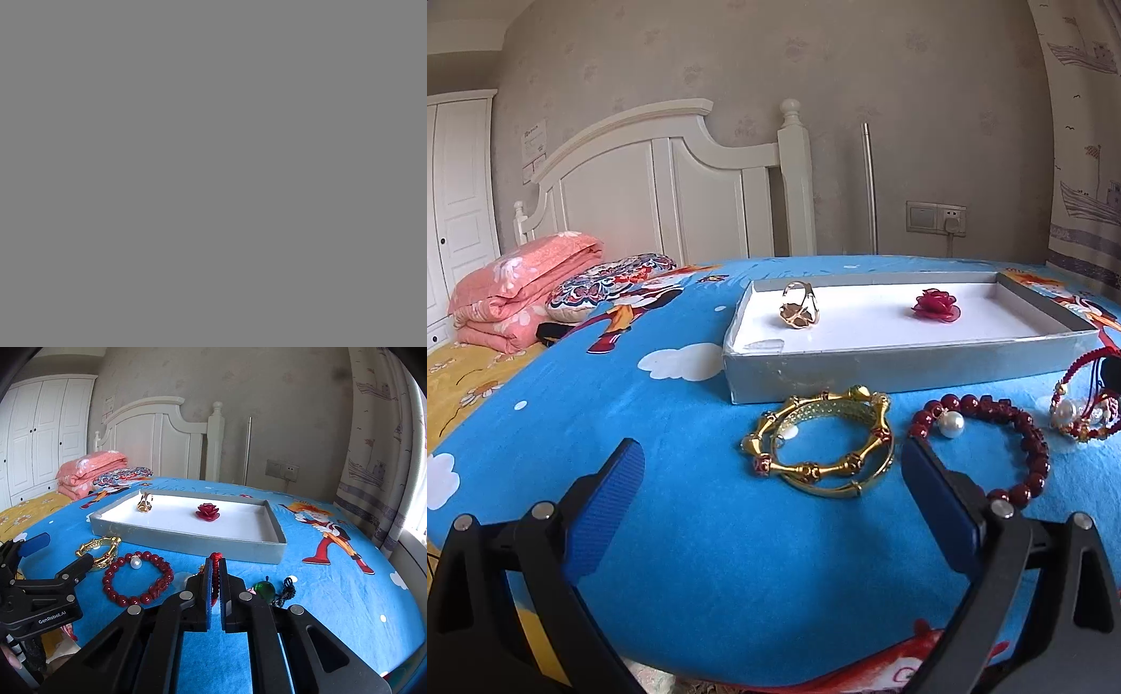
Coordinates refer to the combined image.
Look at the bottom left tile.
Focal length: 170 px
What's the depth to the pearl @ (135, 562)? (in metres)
Around 0.169 m.
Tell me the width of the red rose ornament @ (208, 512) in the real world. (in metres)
Around 0.041 m.
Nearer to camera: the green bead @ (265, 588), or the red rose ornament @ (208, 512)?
The green bead.
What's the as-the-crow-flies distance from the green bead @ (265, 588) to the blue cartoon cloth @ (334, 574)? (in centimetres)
Around 11.7 cm.
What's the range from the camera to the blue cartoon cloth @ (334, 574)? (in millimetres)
Around 178 mm.
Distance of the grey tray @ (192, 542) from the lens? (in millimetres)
Around 196 mm.
